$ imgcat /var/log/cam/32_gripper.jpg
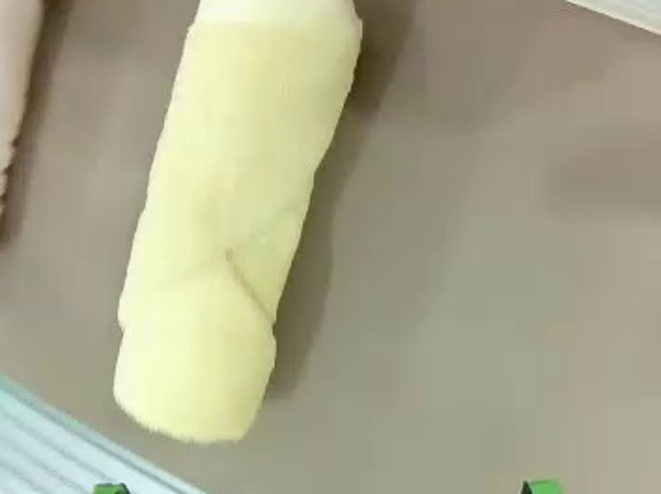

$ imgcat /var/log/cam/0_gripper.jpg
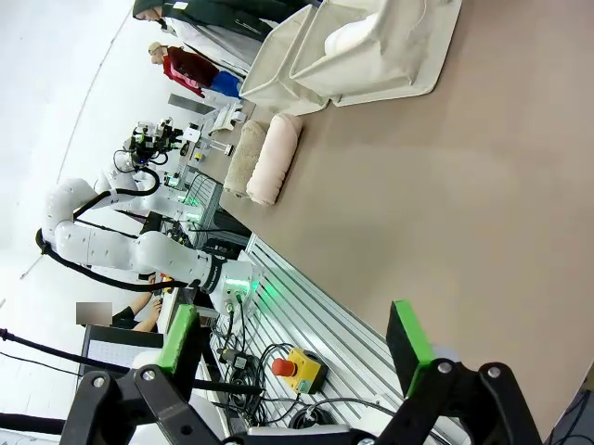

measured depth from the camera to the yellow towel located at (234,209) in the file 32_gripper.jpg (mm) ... 291
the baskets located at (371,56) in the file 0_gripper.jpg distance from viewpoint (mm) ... 403
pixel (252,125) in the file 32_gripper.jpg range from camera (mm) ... 285
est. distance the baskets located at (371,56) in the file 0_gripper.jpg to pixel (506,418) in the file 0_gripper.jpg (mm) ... 441
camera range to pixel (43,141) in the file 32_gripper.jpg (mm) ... 404
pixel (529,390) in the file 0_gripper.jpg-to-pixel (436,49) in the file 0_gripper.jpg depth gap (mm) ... 198
